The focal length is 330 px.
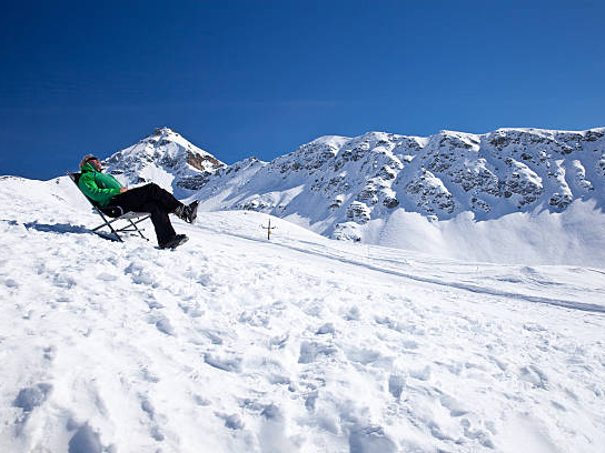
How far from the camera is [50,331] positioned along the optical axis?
2964mm

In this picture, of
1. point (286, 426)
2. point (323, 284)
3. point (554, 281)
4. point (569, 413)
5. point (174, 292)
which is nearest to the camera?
point (286, 426)

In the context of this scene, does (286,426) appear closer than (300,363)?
Yes

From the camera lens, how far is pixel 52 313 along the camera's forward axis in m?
3.32

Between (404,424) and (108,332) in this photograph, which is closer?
(404,424)

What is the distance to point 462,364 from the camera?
11.9ft

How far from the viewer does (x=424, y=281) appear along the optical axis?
45.1ft

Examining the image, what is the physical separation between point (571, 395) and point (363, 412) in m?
2.32

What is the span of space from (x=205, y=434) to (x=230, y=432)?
169 millimetres

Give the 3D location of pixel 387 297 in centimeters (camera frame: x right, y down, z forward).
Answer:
(158, 132, 617)

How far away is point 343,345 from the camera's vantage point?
369 centimetres

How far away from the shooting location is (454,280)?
15.3m

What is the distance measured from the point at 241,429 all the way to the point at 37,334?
6.41 feet

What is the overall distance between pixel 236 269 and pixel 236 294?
1.37 metres

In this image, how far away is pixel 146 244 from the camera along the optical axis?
22.3ft

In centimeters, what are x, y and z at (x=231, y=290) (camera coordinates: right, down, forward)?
(-105, 95, 498)

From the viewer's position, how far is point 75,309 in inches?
138

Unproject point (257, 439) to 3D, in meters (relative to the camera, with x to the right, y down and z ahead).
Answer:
(-0.31, 1.46, 2.29)

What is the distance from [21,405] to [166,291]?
2.36 m

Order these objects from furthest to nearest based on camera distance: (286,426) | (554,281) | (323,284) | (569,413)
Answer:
(554,281) > (323,284) > (569,413) > (286,426)

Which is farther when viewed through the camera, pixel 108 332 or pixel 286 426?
pixel 108 332

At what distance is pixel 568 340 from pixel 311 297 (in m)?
4.06

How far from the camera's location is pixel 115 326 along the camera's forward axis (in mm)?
3315
